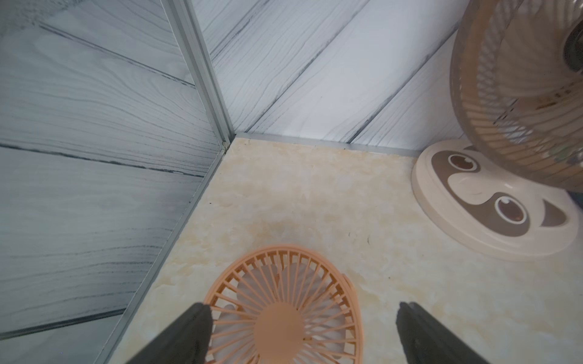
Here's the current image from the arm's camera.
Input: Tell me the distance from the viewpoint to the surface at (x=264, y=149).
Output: It's about 39.4 centimetres away.
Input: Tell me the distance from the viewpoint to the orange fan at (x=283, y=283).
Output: It's about 17.0 centimetres away.
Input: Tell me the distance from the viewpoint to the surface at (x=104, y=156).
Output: It's about 24.0 centimetres away.
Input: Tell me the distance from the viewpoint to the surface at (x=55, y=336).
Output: It's about 21.6 centimetres away.
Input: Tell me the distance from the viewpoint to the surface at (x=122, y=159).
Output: It's about 25.8 centimetres away.
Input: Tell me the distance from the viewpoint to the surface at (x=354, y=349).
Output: It's about 14.9 centimetres away.
